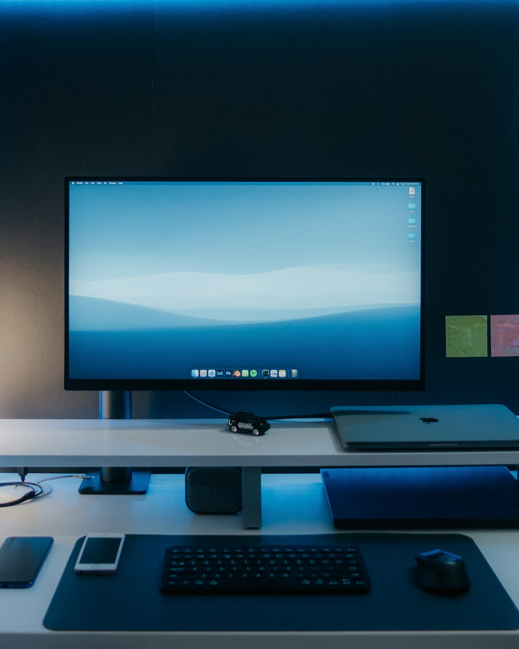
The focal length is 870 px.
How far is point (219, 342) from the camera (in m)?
1.432
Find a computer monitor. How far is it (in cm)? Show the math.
Location: (244, 283)
Edges: (67, 283), (420, 283)
Apparent size = 420 - 67 = 353 px
True size ~ 57.6 cm
Depth = focal length * true size / apparent size = 870 * 57.6 / 353 = 142.0 cm
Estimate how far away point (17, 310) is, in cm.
161.3
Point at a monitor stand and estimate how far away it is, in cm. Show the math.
Location: (116, 474)
Edges: (114, 390), (117, 494)
Apparent size = sqrt((117 - 114)**2 + (494 - 390)**2) = 104 px
True size ~ 18.0 cm
Depth = focal length * true size / apparent size = 870 * 18.0 / 104 = 150.6 cm
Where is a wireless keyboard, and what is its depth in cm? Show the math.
Location: (264, 570)
Edges: (163, 570), (365, 570)
Apparent size = 365 - 163 = 202 px
True size ~ 27.7 cm
Depth = focal length * true size / apparent size = 870 * 27.7 / 202 = 119.3 cm
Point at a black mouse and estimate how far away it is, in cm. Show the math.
Location: (441, 572)
Edges: (415, 557), (469, 584)
Apparent size = sqrt((469 - 415)**2 + (584 - 557)**2) = 60 px
True size ~ 8.1 cm
Depth = focal length * true size / apparent size = 870 * 8.1 / 60 = 117.5 cm
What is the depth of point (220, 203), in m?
1.423
